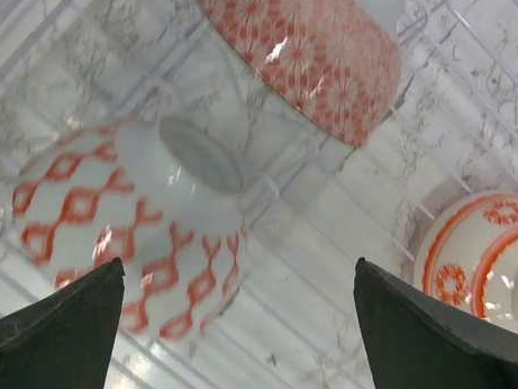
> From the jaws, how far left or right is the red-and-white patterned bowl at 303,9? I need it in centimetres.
For the red-and-white patterned bowl at 303,9: 2.6 cm right.
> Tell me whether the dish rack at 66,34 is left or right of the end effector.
Left, no doubt.
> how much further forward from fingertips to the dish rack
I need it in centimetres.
Still 18.3 cm.
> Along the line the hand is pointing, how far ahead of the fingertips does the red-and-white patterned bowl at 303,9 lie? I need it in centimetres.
Around 8.9 cm forward.
